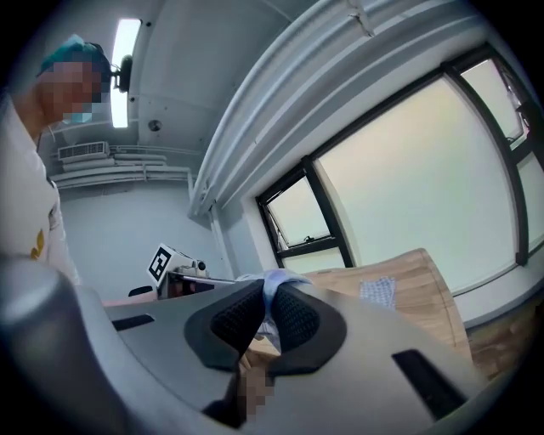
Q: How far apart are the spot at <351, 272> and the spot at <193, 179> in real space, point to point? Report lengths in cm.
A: Around 261.9 cm.
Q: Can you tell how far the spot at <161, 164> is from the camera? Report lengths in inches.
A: It's about 65.8 in away.
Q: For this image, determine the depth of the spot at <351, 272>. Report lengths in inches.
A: It's about 27.6 in away.
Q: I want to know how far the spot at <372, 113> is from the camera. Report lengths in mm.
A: Maybe 740 mm.
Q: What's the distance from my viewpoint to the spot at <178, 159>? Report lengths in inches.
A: It's roughly 80.9 in from the lens.
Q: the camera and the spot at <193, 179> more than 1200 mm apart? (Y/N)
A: Y
